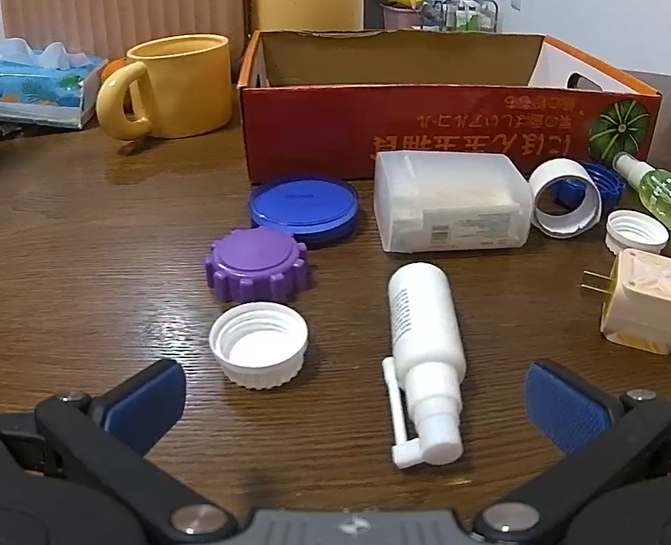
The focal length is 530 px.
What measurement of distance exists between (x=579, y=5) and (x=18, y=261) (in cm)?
160.9

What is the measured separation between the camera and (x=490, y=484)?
17.8 centimetres

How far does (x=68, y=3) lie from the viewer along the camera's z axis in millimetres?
500

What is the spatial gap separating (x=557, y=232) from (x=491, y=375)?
129 mm

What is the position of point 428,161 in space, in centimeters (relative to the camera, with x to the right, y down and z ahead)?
(5.3, -6.4, 29.9)

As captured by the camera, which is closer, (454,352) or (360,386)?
(454,352)

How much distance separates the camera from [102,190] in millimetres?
372

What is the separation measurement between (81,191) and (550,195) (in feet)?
1.131

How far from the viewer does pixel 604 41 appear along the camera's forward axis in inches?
49.01

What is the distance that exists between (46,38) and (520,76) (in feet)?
1.839

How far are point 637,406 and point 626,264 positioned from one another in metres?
0.168

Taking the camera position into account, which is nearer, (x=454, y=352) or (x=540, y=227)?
(x=454, y=352)

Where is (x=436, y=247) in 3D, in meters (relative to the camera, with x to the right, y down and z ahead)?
(0.055, -0.013, 0.290)

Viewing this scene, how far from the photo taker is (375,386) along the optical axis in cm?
22.0

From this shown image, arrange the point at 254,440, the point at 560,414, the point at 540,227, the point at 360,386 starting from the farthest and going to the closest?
the point at 540,227 > the point at 360,386 > the point at 254,440 > the point at 560,414

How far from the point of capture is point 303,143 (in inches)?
13.85

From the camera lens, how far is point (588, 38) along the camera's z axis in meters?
1.325

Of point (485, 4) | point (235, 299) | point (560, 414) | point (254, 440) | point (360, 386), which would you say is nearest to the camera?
point (560, 414)

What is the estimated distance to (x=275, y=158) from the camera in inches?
14.08

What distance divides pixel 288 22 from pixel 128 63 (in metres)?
0.215

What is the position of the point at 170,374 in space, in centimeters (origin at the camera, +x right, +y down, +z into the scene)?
(-4.3, 2.7, 13.4)

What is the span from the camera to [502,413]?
0.205m

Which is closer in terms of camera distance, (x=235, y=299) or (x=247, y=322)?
(x=247, y=322)
